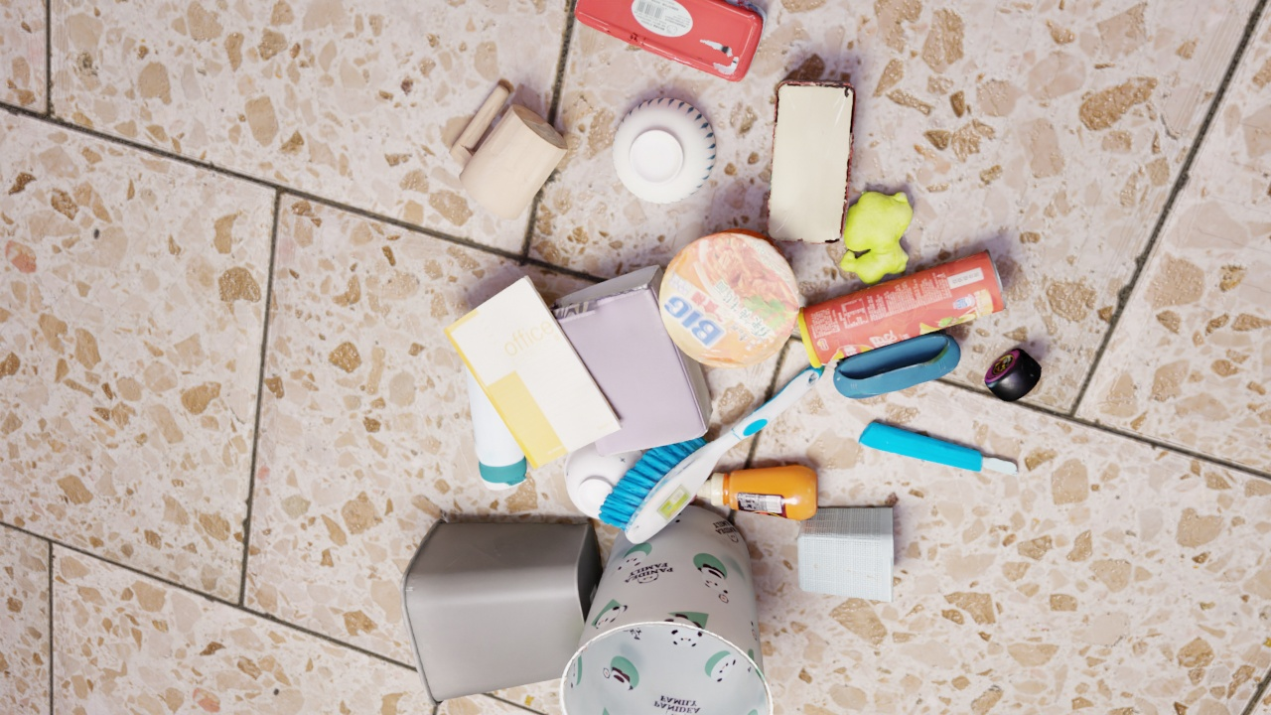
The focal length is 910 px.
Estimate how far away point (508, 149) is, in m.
1.005
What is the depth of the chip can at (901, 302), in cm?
100.7
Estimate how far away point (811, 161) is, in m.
0.935
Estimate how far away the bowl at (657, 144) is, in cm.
100.9
